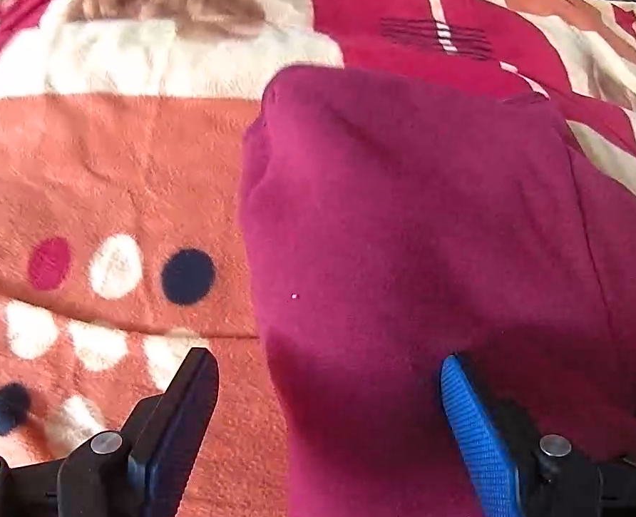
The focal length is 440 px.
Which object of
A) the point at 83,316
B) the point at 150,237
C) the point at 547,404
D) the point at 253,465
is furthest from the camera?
the point at 150,237

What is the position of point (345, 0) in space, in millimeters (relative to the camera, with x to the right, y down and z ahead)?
(26, -260, 388)

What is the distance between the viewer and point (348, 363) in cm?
12.2

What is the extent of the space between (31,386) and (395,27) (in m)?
0.418

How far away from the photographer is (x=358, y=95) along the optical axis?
0.169 meters

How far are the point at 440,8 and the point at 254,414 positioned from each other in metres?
0.420

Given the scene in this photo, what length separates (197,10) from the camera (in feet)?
1.079

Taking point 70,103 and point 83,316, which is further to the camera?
point 70,103

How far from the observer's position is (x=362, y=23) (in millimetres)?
382

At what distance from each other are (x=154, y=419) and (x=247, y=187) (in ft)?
0.344

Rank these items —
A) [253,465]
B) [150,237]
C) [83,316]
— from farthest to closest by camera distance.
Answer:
1. [150,237]
2. [83,316]
3. [253,465]

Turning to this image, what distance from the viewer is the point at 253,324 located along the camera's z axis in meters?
0.205

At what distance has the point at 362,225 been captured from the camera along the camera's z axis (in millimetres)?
137

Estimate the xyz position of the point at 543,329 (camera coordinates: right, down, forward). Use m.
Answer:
(0.078, 0.025, 0.137)

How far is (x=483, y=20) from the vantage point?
0.392 metres

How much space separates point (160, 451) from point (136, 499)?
0.011 meters

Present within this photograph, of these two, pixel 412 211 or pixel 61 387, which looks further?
pixel 61 387

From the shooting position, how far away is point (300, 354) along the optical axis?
12.7 centimetres

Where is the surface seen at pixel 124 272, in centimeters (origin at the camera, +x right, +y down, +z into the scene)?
(-10.0, 0.7, 21.3)

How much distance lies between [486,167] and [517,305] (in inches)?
2.19

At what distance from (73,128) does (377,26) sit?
295 mm

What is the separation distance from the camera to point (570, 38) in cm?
40.5

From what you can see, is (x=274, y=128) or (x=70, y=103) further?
(x=70, y=103)
